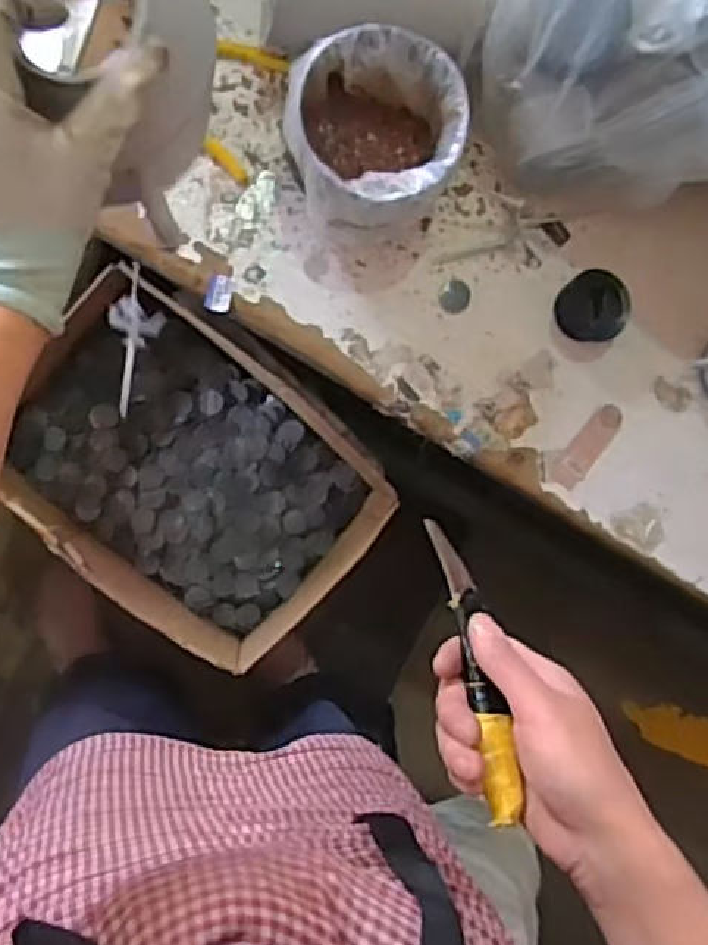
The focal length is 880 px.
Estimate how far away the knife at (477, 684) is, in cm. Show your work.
Edges: (439, 525), (508, 827)
True size across the line of sight: about 17.1 cm
Size in the image = sqrt((508 - 439)^2 + (827 - 525)^2) = 310 px
Depth = focal length * true size / size in the image = 880 * 17.1 / 310 = 48.5 cm
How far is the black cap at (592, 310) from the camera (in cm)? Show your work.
Edges: (553, 306), (631, 306)
True size across the line of sight: about 7.7 cm
Size in the image = 631 - 553 = 78 px
Depth = focal length * true size / size in the image = 880 * 7.7 / 78 = 86.9 cm
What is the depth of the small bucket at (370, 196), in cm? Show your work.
Edges: (373, 23), (373, 228)
True size across the line of sight: about 18.4 cm
Size in the image = 228 - 23 = 205 px
Depth = focal length * true size / size in the image = 880 * 18.4 / 205 = 79.0 cm
